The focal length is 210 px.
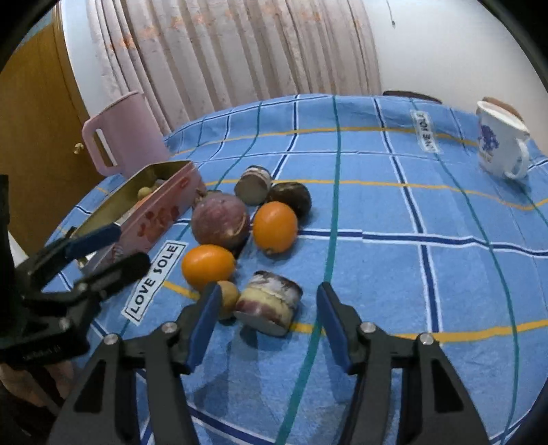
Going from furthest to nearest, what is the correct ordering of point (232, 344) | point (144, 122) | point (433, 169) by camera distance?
point (144, 122) → point (433, 169) → point (232, 344)

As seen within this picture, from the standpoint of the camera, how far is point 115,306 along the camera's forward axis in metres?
0.163

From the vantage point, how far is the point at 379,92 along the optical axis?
1723 millimetres

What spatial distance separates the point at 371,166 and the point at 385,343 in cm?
22.1

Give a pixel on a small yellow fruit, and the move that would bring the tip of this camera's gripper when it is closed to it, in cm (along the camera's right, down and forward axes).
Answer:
(228, 297), offset (-2.5, 0.2, -0.8)

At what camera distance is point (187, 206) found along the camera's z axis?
256 millimetres

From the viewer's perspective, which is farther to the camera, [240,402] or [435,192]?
[435,192]

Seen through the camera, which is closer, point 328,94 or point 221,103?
point 328,94

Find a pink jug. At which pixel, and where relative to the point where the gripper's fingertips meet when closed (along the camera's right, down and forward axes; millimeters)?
(125, 134), offset (-334, -272, 237)

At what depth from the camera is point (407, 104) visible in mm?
253

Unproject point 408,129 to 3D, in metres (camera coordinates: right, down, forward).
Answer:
(0.231, -0.172, 0.255)

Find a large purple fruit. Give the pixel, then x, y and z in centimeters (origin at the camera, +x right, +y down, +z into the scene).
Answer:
(219,220), at (-3.6, -1.0, 15.6)

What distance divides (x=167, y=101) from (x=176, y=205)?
0.989 meters

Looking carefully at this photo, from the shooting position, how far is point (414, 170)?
7.87 inches

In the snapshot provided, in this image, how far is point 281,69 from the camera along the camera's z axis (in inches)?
42.37

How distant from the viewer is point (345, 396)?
80mm

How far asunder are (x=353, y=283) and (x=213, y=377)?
11.0 centimetres

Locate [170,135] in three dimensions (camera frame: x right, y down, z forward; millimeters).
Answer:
(-279, -284, 510)

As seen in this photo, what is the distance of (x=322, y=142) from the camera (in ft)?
0.985

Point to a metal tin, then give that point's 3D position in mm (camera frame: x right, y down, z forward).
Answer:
(160, 202), at (-125, -37, 222)

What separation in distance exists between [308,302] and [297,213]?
7.8 centimetres
